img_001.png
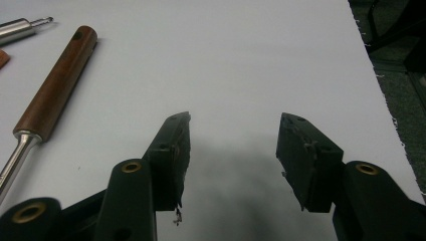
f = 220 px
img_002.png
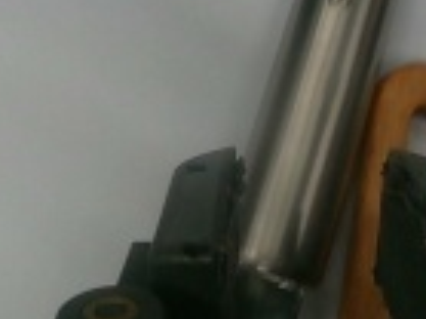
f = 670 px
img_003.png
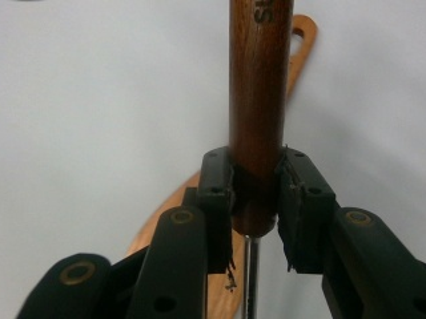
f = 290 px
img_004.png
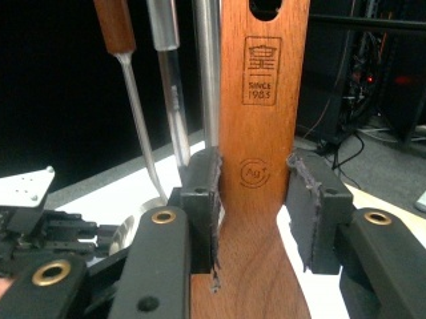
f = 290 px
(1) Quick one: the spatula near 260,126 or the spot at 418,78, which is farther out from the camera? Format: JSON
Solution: {"value": "spot at 418,78"}
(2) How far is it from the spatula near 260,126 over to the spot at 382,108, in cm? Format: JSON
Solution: {"value_cm": 205.7}
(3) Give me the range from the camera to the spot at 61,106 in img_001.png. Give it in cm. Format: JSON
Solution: {"value_cm": 15.1}
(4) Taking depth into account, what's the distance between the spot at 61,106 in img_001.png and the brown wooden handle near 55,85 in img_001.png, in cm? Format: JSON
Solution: {"value_cm": 1.6}
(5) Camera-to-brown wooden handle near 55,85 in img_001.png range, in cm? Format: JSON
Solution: {"value_cm": 15.3}
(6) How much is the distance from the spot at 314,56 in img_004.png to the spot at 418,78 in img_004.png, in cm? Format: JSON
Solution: {"value_cm": 50.8}
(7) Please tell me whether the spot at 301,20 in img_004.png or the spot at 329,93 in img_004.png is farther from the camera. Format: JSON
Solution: {"value": "spot at 329,93 in img_004.png"}
